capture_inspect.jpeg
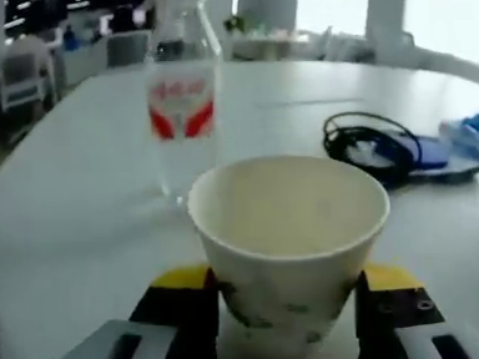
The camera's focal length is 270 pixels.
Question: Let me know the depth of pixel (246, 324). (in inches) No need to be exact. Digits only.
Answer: 4

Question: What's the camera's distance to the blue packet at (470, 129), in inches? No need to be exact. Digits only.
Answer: 11

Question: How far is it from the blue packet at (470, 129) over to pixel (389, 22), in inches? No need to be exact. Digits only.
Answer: 115

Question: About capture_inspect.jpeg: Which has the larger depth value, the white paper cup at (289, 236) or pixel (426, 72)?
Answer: pixel (426, 72)

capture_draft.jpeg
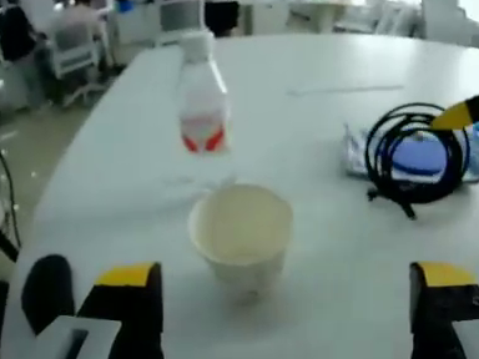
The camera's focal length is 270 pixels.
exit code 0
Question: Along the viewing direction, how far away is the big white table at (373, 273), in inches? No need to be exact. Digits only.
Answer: 8

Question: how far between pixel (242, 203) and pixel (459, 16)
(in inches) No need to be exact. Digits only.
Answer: 74

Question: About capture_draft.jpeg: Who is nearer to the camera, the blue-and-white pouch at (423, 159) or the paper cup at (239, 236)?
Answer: paper cup

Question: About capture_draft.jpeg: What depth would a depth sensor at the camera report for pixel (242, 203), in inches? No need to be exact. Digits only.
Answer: 8

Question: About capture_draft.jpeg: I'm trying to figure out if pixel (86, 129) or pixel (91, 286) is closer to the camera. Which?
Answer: pixel (91, 286)

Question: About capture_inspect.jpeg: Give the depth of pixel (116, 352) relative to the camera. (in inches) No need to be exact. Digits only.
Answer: 2

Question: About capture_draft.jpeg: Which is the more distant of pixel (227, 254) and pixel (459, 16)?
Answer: pixel (459, 16)

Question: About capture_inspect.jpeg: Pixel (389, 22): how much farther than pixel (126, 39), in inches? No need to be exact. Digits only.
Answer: 17

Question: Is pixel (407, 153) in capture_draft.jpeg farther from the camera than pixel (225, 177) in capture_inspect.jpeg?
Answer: Yes

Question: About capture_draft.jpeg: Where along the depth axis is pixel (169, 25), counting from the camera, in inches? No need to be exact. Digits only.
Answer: 78

